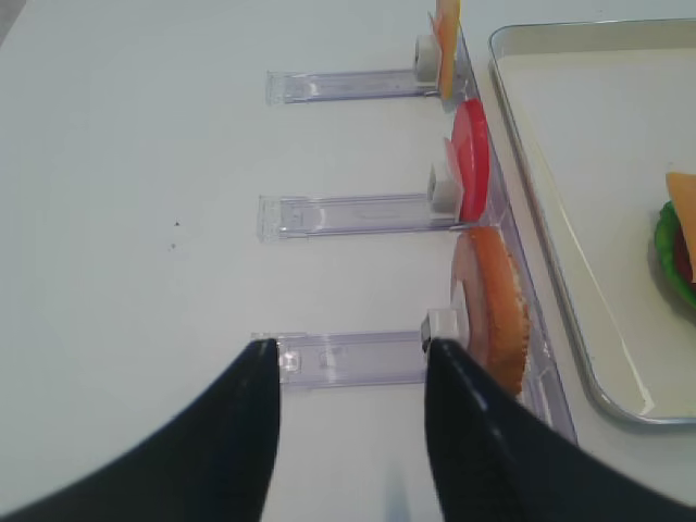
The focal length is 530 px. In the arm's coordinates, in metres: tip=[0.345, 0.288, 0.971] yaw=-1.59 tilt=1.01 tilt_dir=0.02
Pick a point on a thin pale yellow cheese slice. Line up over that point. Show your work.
Thin pale yellow cheese slice: at (680, 184)
Going straight down, the gripper lands at: (373, 513)
Offset right in the picture: about 0.206 m
Offset up in the picture: about 0.181 m
Picture right, in the arm's axes = (cos(yaw), sin(yaw)) = (cos(-1.59), sin(-1.59)) = (-0.019, -1.000)
Picture up, in the arm's axes = (-sin(yaw), cos(yaw)) = (1.000, -0.019)
Move = offset right * picture right + offset up * picture up = 0.206 * (-0.019, -1.000) + 0.181 * (1.000, -0.019) = (0.177, -0.209) m
New position = tip + move = (0.345, 0.288) + (0.177, -0.209) = (0.522, 0.079) m
Distance to move = sqrt(0.177^2 + (-0.209)^2) = 0.274 m
Lined up to begin with (within 0.02 m)? 0.274 >= 0.02, so no
